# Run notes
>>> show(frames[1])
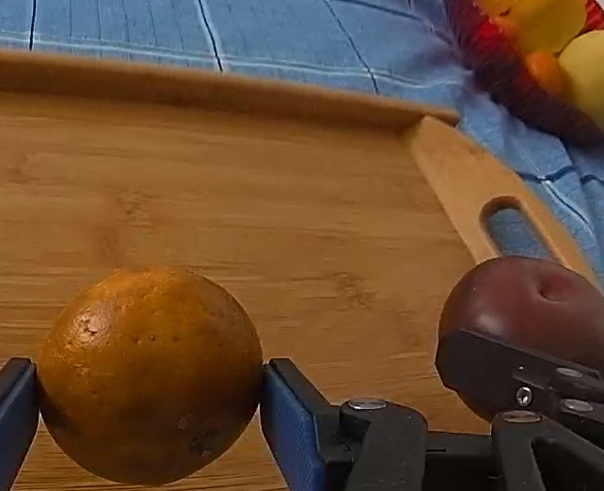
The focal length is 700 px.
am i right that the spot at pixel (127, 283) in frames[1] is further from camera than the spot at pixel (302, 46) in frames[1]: No
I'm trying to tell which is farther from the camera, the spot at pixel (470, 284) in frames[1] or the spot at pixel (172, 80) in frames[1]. The spot at pixel (172, 80) in frames[1]
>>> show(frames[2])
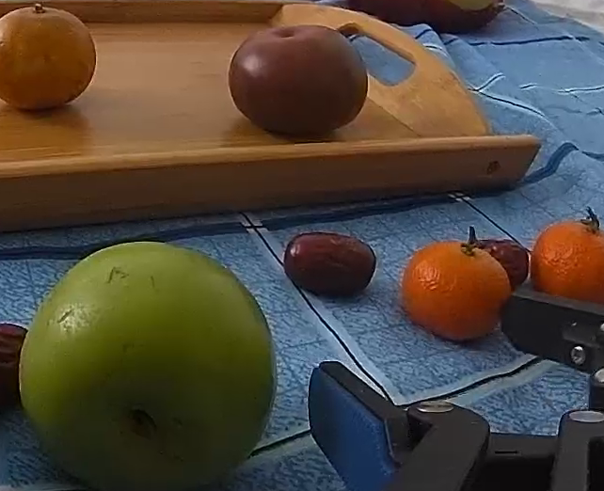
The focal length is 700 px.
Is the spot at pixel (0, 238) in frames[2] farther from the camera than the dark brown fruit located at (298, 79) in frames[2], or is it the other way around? The dark brown fruit located at (298, 79) in frames[2]
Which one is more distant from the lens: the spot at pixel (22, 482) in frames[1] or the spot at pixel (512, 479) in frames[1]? The spot at pixel (22, 482) in frames[1]
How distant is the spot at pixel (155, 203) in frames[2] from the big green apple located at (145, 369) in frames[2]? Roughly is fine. ~132 mm
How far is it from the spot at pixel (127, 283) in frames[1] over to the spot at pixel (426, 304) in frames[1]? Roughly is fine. ~196 mm
